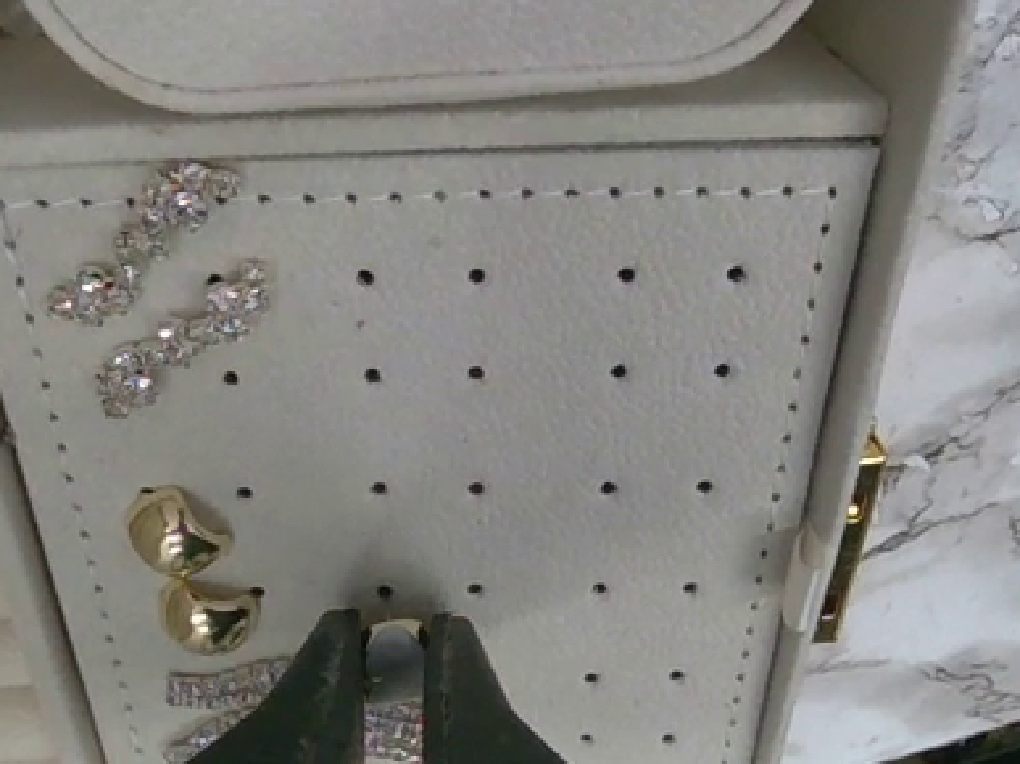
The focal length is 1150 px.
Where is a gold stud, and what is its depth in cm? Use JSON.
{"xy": [177, 544], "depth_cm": 14.1}
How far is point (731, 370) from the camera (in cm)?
13.1
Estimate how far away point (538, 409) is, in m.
0.134
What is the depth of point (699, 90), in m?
0.114
